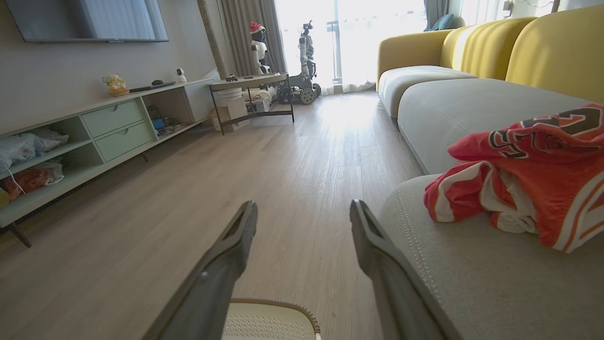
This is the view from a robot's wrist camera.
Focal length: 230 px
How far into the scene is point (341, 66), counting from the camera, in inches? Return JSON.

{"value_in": 147.0}

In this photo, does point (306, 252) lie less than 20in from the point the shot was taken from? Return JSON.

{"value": false}

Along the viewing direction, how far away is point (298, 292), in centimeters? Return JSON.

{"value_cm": 68.0}

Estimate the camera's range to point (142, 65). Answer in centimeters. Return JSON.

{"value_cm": 212.3}

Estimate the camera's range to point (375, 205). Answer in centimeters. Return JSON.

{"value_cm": 99.4}

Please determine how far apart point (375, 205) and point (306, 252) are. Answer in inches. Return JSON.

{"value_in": 14.8}

